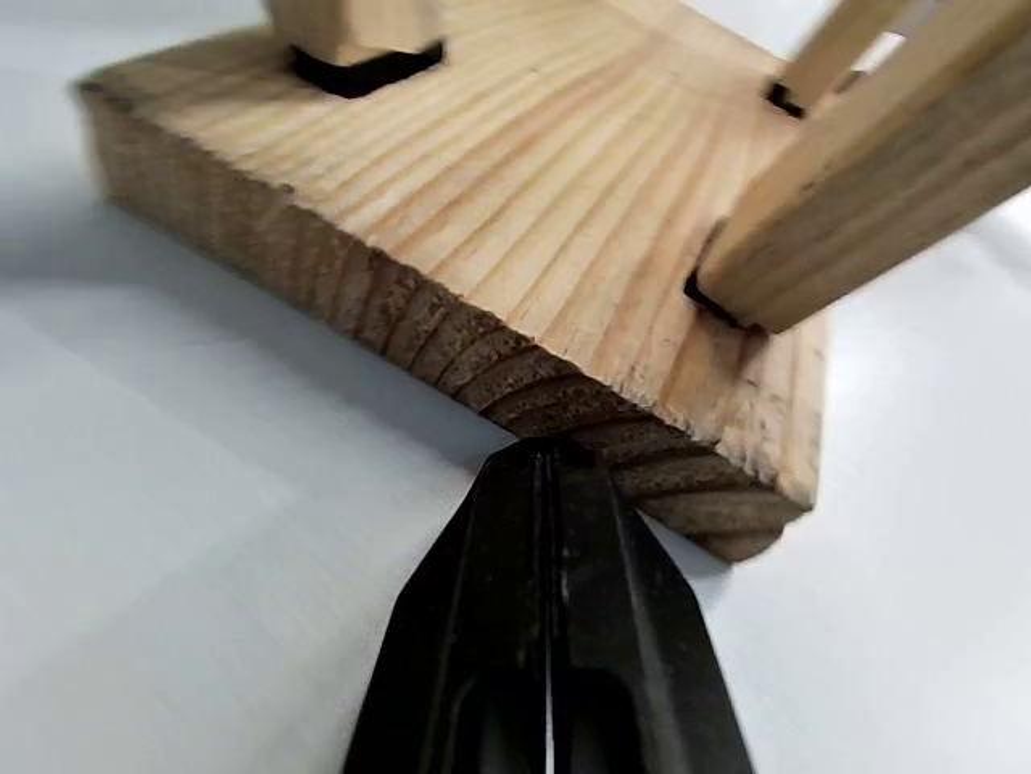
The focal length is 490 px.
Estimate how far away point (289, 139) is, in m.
0.09
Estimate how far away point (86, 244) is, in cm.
9.4
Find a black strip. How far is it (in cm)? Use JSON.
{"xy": [351, 81], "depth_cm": 10.0}
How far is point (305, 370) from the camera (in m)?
0.10
